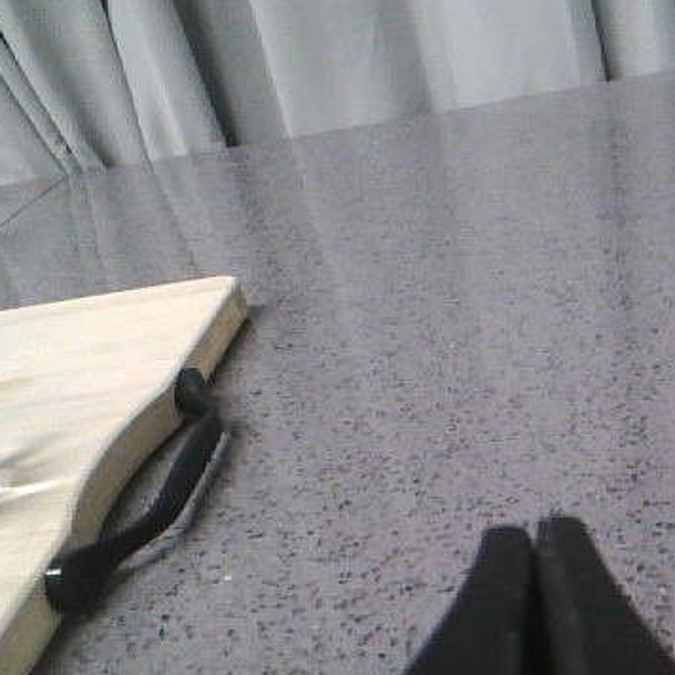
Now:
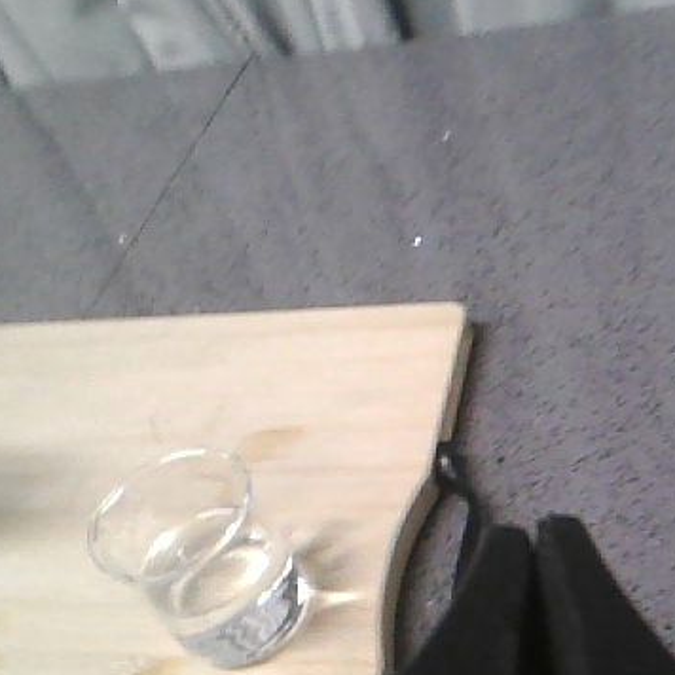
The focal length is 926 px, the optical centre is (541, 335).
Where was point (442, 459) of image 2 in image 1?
[188, 385]
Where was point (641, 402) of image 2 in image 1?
[416, 335]
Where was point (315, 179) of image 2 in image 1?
[114, 235]
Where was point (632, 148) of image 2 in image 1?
[435, 185]
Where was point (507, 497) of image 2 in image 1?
[259, 417]
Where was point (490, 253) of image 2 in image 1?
[281, 259]
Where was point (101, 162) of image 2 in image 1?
out of view
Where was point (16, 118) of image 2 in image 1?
out of view
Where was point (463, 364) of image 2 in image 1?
[230, 323]
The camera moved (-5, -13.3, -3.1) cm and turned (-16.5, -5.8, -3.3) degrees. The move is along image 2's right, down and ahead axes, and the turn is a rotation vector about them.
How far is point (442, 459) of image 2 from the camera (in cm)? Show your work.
Match in image 1: (188, 385)
Lens distortion: small
Without the rotation = (188, 385) rotated by (16.5, 5.8, 3.3) degrees = (289, 99)
Parallax in y = 99 - 459 = -360 px
Pixels from centre = 99 - 335 = -236 px
Depth = (focal length * move down - pixels from centre * move ahead) / parallax = (926 * (-13.3) - (-236) * (-3.1)) / (-360) = (-12315.8 - 731.6) / (-360) = -13047.4 / (-360) = 36.2 cm
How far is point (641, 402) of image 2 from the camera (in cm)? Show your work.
Match in image 1: (416, 335)
Lens distortion: small
Without the rotation = (416, 335) rotated by (16.5, 5.8, 3.3) degrees = (516, 57)
Parallax in y = 57 - 402 = -345 px
Pixels from centre = 57 - 335 = -278 px
Depth = (focal length * move down - pixels from centre * move ahead) / parallax = (926 * (-13.3) - (-278) * (-3.1)) / (-345) = (-12315.8 - 861.8) / (-345) = -13177.6 / (-345) = 38.2 cm
